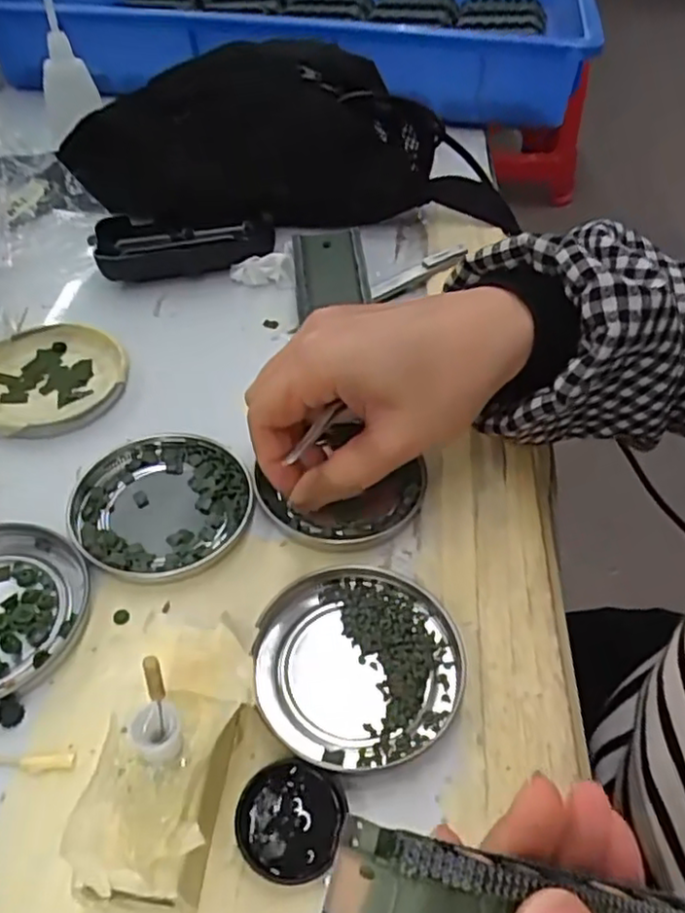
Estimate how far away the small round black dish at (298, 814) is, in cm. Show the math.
Opposite edges: (292, 757), (292, 886)
Physical size ≈ 4.2 cm
Apparent size = 886 - 757 = 129 px
Focal length ≈ 670 px
Distance from the camera = focal length × physical size / apparent size = 670 × 4.2 / 129 = 21.8 cm
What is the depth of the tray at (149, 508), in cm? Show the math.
Opposite edges: (68, 508), (253, 508)
Physical size ≈ 8.4 cm
Apparent size = 253 - 68 = 185 px
Distance from the camera = focal length × physical size / apparent size = 670 × 8.4 / 185 = 30.4 cm
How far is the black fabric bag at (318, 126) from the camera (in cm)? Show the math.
Opposite edges: (58, 152), (480, 164)
Physical size ≈ 29.4 cm
Apparent size = √((480 - 58)² + (164 - 152)²) = 422 px
Distance from the camera = focal length × physical size / apparent size = 670 × 29.4 / 422 = 46.7 cm
